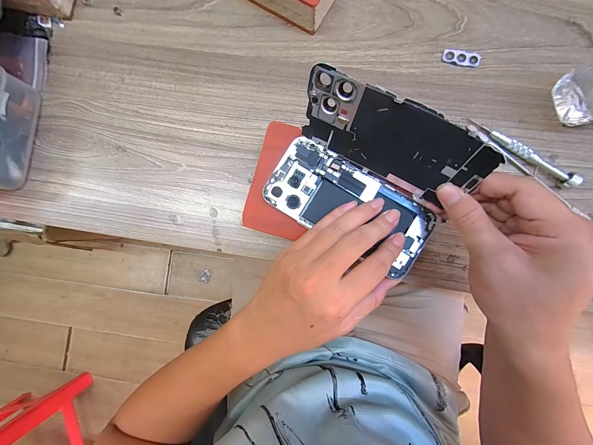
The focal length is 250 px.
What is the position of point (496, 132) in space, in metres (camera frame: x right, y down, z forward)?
(0.225, -0.102, 0.282)

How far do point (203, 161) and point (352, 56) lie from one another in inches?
8.63

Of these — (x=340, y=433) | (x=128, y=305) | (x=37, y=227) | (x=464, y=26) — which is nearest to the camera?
(x=340, y=433)

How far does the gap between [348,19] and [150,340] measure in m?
1.262

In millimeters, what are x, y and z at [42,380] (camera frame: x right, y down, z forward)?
(-1088, 679, 1071)

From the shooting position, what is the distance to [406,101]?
0.606ft

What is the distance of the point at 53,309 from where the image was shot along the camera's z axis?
1075 millimetres

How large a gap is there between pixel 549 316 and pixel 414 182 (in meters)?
0.133

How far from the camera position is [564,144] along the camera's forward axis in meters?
0.285

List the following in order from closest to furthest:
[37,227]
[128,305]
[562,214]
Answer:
[562,214] → [37,227] → [128,305]

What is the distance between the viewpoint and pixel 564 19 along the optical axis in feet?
0.952

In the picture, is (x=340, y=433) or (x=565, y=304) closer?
(x=565, y=304)

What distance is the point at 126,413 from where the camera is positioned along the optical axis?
294 millimetres

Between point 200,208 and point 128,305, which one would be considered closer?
point 200,208

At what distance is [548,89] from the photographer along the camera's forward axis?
287mm

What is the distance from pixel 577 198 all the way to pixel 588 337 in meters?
1.327

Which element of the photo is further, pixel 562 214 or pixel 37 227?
pixel 37 227

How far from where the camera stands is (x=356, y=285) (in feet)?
0.653

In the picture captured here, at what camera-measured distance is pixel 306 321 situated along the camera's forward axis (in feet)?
0.673

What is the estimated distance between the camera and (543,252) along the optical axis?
6.55 inches

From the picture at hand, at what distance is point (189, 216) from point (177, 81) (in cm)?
16.8

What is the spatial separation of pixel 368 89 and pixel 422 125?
0.050 meters

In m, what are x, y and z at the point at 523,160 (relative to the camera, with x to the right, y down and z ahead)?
(0.255, -0.070, 0.282)
